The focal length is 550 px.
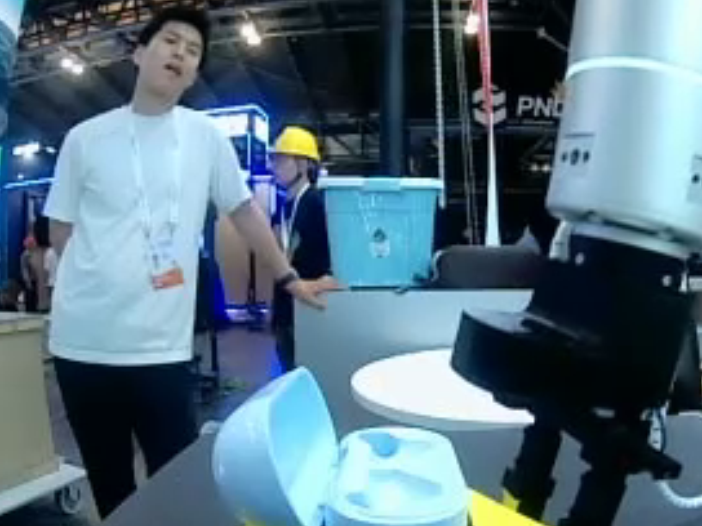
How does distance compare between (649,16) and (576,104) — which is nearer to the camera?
(649,16)

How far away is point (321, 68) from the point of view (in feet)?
20.141

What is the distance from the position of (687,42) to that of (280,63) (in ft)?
21.506

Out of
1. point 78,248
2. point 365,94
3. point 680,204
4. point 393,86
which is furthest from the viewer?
point 365,94

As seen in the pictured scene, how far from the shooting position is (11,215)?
5300 mm

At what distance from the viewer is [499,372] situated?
0.233 meters

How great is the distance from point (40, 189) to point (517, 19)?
538.0 cm

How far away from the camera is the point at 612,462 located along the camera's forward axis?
22.4cm

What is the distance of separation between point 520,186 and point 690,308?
16.785 feet

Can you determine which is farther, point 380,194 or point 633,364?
point 380,194

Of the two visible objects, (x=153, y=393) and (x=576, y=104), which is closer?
(x=576, y=104)

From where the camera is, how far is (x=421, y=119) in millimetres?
4980

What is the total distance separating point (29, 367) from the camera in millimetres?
1481

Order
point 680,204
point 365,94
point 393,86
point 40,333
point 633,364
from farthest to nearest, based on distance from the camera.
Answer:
point 365,94
point 393,86
point 40,333
point 633,364
point 680,204

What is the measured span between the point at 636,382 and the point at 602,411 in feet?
0.069

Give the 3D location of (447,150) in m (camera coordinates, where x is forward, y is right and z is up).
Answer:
(4.905, 0.883, 1.044)

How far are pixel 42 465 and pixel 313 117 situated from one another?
5307mm

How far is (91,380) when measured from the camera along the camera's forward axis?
3.659ft

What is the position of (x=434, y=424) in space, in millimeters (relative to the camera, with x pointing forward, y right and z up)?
(802, 127, -247)

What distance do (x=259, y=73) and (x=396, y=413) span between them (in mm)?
6083

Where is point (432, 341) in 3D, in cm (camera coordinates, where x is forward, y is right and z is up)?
(143.2, 21.6, -21.0)

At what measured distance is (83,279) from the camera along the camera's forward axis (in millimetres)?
1117

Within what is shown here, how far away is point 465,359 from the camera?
242mm
